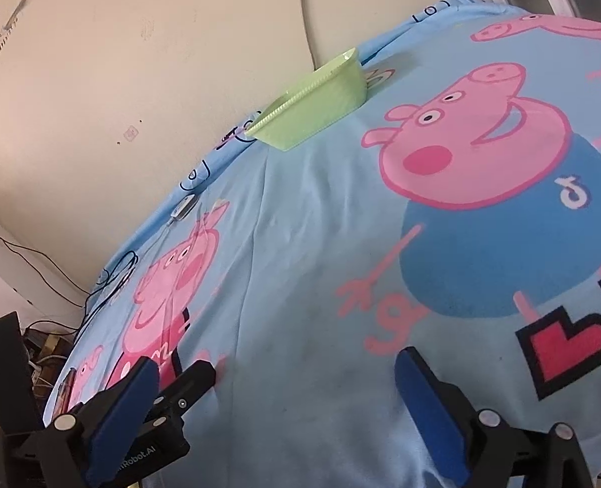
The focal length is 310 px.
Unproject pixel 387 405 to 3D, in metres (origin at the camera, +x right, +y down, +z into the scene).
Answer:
(0.034, 0.061, 0.103)

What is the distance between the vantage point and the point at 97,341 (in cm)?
42.0

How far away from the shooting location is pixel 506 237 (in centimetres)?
11.3

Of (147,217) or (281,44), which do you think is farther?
(147,217)

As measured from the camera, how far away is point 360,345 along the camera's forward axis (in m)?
0.129

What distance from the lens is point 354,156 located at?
0.246 m

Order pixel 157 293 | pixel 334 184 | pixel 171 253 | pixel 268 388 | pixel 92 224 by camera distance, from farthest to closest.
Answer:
pixel 92 224 → pixel 171 253 → pixel 157 293 → pixel 334 184 → pixel 268 388

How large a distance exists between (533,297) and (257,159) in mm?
431

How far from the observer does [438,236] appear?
13.8cm

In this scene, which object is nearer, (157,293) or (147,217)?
(157,293)

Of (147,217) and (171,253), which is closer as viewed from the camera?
(171,253)

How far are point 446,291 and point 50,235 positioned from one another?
96.5 cm

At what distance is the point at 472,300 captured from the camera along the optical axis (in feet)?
0.354

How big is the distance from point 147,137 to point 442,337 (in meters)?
0.661

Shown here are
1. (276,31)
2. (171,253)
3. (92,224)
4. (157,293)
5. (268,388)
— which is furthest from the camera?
(92,224)

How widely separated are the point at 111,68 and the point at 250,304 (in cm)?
61.0

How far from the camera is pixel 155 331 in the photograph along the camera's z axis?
0.276 m

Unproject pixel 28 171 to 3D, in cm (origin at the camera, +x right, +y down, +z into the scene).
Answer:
(-71.0, -22.1, 56.4)

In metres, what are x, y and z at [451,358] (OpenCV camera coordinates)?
(0.057, 0.041, 0.099)

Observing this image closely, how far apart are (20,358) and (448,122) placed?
29.1 cm

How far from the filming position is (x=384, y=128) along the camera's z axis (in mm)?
244

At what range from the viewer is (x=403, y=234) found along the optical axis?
0.505 feet

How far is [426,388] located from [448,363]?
0.067ft
